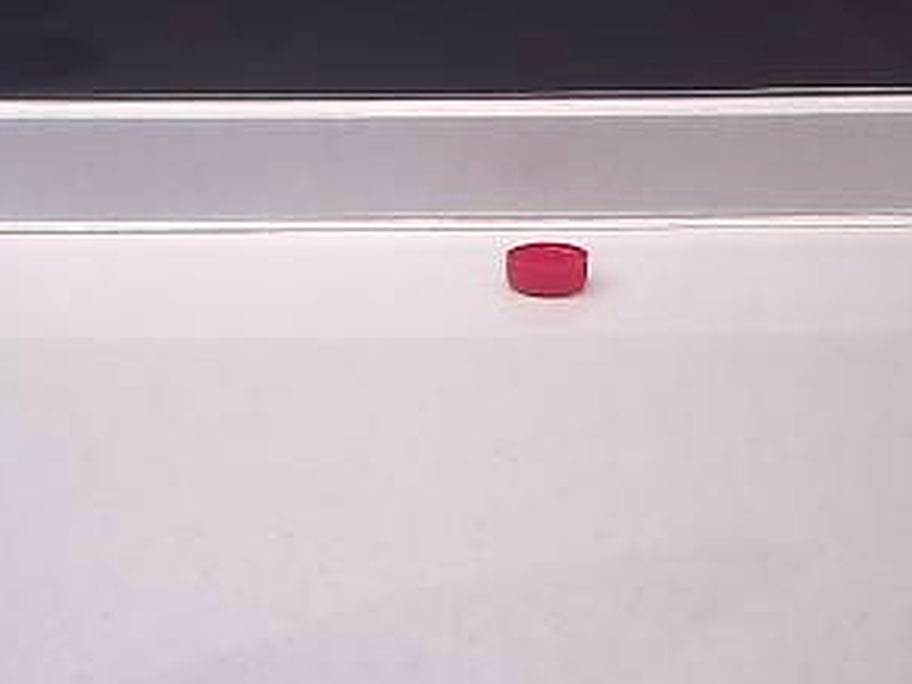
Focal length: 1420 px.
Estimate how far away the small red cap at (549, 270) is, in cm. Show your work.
Actual size ≈ 3.1 cm
Edges: (507, 270), (585, 270)
Size in pixels = 585 − 507 = 78 px
Distance = focal length × actual size ÷ size in pixels = 1420 × 3.1 ÷ 78 = 56.4 cm
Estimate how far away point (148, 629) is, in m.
0.349
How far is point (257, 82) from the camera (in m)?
0.649
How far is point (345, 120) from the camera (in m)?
0.631
